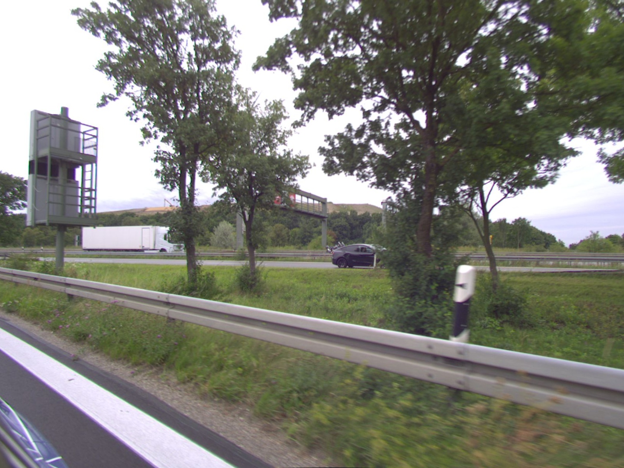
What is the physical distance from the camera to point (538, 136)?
4995mm

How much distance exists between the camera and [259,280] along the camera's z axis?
739 inches

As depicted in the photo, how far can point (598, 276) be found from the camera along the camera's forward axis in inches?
677

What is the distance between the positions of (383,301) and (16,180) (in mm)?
32141

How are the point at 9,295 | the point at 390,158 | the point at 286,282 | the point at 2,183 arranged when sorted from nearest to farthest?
the point at 390,158
the point at 9,295
the point at 286,282
the point at 2,183

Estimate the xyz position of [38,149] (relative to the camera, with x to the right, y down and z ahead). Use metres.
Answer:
(-8.74, -2.63, 12.91)

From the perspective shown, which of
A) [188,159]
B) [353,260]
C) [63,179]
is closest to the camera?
[188,159]

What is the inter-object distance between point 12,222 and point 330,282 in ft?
88.6

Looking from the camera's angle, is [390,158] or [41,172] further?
[41,172]

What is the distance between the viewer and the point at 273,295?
1817 centimetres

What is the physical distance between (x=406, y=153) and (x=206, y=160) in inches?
355

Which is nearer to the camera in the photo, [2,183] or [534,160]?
[534,160]

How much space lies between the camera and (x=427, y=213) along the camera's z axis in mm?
6379

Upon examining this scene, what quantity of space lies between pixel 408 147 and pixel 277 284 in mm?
15869

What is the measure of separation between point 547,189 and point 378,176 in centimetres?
379

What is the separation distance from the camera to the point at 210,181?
722 inches

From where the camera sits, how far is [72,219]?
12732 mm

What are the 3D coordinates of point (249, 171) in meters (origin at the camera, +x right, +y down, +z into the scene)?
(-2.66, -2.59, 16.82)

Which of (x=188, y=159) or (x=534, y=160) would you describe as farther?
(x=188, y=159)

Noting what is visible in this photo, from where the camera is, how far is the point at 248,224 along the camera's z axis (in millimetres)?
18823

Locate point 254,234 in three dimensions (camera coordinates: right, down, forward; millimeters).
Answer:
(-2723, 4, 18861)

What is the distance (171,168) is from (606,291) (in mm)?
17876

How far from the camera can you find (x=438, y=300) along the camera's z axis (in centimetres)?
1667
